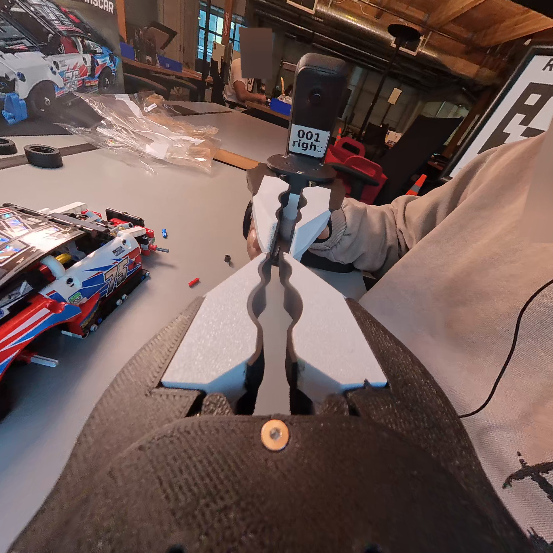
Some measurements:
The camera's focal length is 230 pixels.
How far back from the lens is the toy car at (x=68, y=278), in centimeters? 17.9
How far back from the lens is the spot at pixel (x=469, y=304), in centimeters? 20.9
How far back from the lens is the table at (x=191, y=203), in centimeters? 43.1
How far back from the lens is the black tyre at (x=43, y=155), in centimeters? 36.9
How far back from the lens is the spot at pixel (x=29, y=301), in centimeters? 15.5
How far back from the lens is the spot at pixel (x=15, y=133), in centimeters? 43.3
